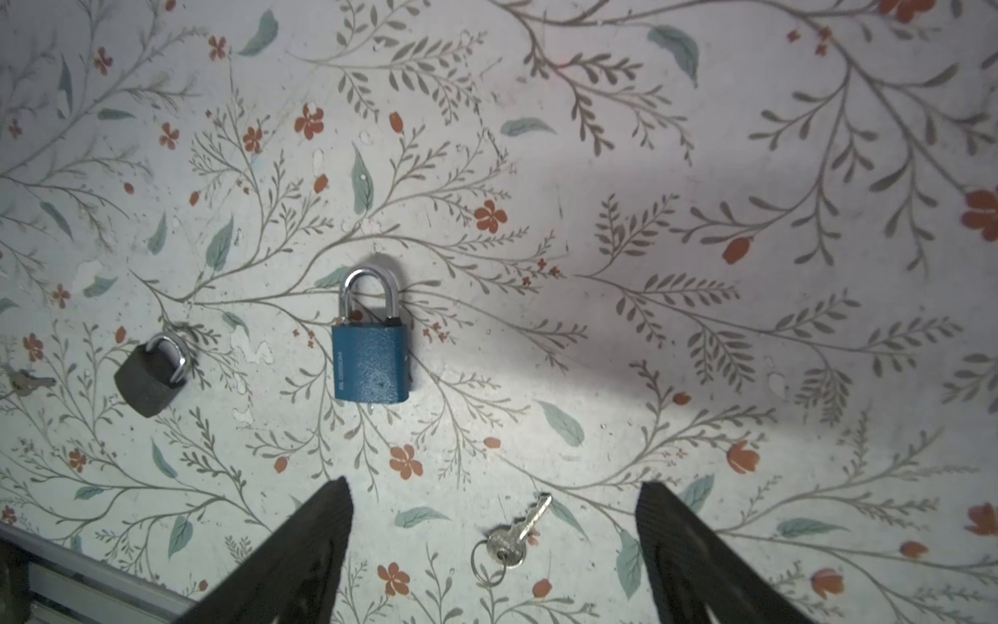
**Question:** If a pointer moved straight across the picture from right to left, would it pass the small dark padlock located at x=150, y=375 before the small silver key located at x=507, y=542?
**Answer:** No

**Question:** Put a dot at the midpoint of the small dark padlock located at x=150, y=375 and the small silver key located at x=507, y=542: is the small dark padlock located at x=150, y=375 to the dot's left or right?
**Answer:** Left

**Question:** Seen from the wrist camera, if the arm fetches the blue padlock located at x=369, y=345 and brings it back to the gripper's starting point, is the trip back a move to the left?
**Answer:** No

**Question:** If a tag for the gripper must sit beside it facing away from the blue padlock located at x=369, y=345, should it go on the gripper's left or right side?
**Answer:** Right

